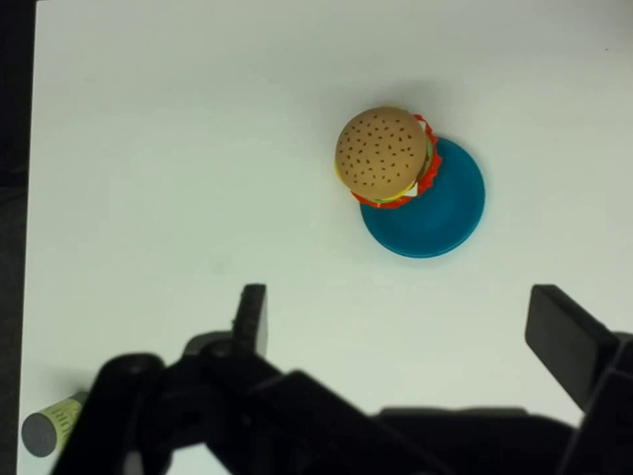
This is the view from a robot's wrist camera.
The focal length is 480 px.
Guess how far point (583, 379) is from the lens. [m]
0.130 metres
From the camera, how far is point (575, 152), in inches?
14.7 inches
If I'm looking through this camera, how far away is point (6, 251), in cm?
167.0 centimetres
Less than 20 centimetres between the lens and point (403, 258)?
nope
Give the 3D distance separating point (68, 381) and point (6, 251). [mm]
1398 millimetres
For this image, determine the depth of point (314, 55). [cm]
43.2 centimetres
